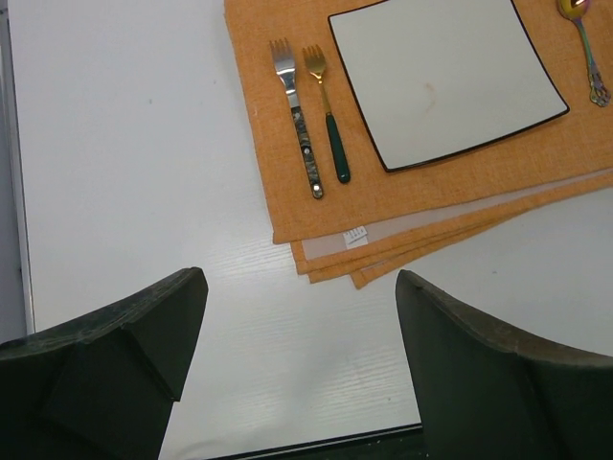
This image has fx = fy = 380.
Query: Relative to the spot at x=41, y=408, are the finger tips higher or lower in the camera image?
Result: higher
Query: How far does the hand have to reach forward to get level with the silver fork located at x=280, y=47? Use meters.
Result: 0.386
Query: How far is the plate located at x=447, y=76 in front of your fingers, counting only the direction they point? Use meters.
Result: 0.346
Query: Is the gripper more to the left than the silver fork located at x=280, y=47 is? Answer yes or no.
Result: no
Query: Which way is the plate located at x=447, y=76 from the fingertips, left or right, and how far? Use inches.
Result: 6.4 to the right
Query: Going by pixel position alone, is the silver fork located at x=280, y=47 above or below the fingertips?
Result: above
